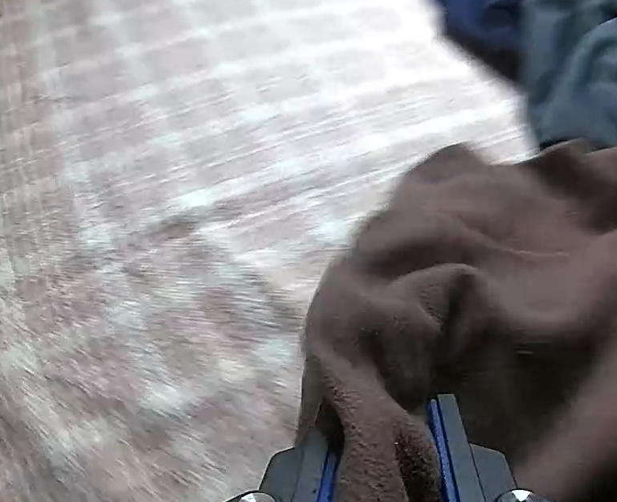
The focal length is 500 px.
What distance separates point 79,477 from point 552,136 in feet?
1.003

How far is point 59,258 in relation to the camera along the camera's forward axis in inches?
8.11

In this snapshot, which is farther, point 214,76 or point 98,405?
point 214,76

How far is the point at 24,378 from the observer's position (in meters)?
0.179

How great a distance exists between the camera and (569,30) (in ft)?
0.933

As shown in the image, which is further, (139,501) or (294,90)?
(294,90)

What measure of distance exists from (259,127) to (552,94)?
18.7 cm

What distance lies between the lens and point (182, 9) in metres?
0.295

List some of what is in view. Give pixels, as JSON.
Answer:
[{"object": "brown fleece garment", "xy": [598, 281]}]

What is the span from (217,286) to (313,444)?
12.7cm

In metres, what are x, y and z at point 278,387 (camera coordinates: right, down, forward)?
(-0.013, 0.055, 0.195)

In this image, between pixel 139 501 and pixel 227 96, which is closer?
pixel 139 501

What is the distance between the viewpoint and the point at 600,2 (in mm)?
276

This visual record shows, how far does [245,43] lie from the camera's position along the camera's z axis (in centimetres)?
28.7

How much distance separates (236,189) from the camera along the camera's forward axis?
0.236 metres

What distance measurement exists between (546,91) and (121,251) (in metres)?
0.271

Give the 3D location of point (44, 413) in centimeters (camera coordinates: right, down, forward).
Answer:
(-11.1, 6.3, 17.4)

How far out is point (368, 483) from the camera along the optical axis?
8.4cm
